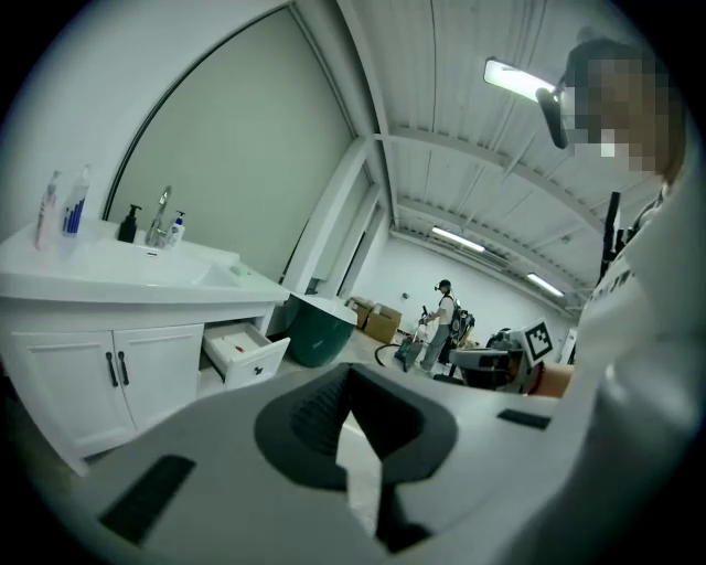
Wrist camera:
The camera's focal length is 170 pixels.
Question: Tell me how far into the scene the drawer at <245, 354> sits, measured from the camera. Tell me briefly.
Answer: Estimated at 0.45 m.

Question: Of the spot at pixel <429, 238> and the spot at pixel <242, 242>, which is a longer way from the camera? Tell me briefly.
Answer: I think the spot at pixel <429, 238>.

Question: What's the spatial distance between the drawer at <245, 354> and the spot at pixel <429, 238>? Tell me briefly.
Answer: Looks like 4.71 m.

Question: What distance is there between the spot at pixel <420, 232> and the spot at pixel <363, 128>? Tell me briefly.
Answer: I get 3.42 m.

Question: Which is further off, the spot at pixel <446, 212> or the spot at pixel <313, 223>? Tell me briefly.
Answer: My answer is the spot at pixel <446, 212>.

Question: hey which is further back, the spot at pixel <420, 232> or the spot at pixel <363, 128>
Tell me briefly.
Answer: It's the spot at pixel <420, 232>.

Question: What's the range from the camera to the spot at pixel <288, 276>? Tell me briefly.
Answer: Roughly 1.74 m.

